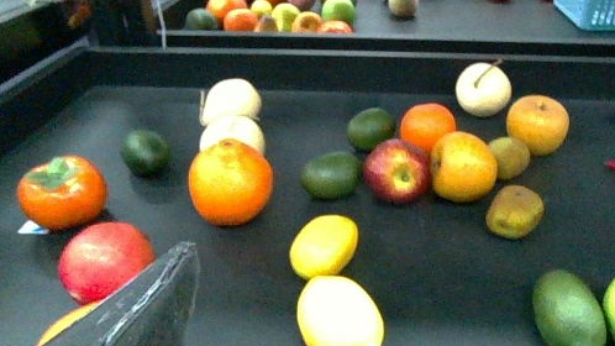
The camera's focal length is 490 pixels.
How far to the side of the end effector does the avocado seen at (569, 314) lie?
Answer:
Approximately 17.5 centimeters to the right.
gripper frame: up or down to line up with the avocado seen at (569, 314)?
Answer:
Move the gripper down.
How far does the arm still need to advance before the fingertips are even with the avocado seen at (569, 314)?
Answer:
Something like 23.4 centimeters.
